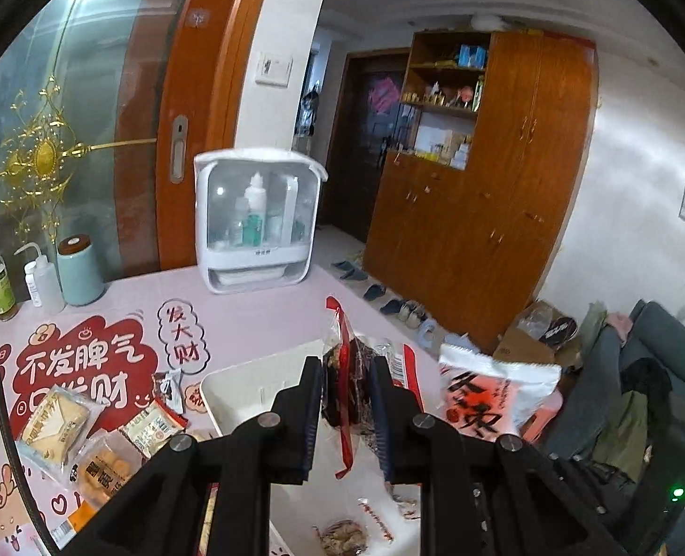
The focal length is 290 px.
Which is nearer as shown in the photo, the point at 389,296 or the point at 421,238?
the point at 421,238

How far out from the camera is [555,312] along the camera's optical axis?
1.511m

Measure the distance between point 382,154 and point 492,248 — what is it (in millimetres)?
1673

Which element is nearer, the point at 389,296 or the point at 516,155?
the point at 516,155

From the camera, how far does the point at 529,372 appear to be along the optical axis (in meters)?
0.148

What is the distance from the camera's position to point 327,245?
294.2 centimetres

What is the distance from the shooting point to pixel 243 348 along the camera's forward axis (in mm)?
474

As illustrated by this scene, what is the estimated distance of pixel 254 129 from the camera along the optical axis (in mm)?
622

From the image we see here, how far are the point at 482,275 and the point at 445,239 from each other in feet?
1.175

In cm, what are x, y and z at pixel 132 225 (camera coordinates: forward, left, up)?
(57.4, 52.2, 13.8)

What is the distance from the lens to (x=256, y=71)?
0.542 meters

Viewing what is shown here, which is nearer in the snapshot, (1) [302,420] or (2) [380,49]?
(1) [302,420]

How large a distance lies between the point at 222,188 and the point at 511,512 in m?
0.591

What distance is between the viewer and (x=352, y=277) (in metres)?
2.372

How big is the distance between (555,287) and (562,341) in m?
0.387

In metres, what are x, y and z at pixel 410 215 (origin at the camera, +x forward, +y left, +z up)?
(2.049, -0.498, 0.462)

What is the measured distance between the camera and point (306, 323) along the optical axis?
0.575 m
